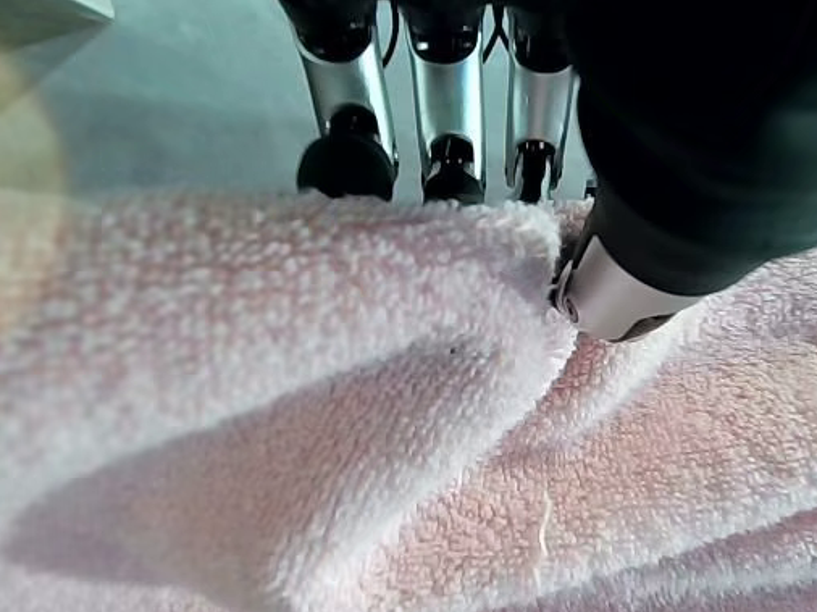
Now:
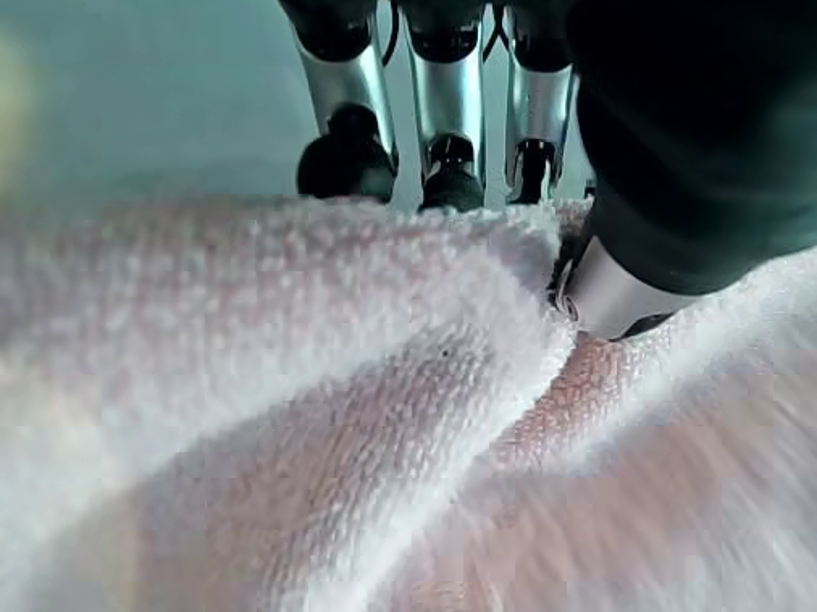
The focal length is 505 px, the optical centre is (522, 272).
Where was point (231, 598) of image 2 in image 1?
out of view
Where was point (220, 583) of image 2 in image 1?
out of view
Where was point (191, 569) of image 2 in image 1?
out of view
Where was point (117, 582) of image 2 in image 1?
out of view
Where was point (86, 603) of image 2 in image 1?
out of view
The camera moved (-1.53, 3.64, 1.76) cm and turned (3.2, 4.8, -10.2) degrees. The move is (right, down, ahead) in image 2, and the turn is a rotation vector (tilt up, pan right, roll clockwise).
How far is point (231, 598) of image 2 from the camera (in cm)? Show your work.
Match in image 1: out of view, so can't triangulate
Depth by eye ≈ 11.6 cm
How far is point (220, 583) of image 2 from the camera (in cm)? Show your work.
Match in image 1: out of view, so can't triangulate
Depth by eye ≈ 11.7 cm
